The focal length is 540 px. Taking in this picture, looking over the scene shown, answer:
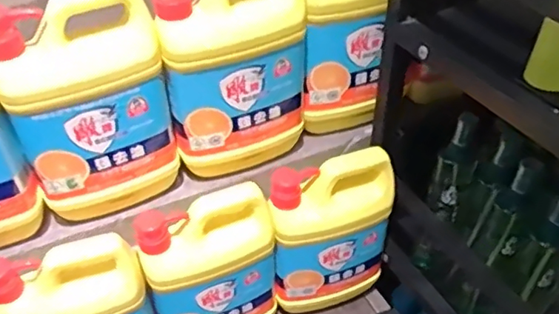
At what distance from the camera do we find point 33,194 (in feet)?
1.713

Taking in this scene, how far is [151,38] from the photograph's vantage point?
511mm

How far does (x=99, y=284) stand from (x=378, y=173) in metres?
0.322

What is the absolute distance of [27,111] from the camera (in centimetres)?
46.3

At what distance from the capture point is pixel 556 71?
43.4 cm

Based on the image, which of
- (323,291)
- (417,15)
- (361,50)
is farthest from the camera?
(323,291)

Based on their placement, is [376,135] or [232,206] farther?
[376,135]

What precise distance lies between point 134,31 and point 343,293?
412 mm

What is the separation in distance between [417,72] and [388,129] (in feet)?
0.334

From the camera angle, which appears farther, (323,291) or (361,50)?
(323,291)

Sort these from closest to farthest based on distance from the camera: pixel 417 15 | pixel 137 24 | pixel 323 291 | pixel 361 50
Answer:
pixel 137 24, pixel 417 15, pixel 361 50, pixel 323 291

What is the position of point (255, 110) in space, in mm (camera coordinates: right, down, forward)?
(-26, -47, 575)

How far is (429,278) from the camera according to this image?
67.2 cm

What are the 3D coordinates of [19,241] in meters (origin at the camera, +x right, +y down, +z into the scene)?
(-0.273, 0.089, 0.548)

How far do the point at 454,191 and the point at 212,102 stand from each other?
278mm

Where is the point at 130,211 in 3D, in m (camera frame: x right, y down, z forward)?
(-0.166, 0.061, 0.592)

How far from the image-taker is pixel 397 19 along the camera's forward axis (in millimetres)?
548

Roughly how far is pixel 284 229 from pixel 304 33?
0.675ft

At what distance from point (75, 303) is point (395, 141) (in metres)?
0.391

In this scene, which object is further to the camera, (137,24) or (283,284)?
(283,284)

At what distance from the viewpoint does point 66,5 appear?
0.461m

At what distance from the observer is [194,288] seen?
56.8 cm

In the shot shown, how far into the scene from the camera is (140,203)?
0.591 meters
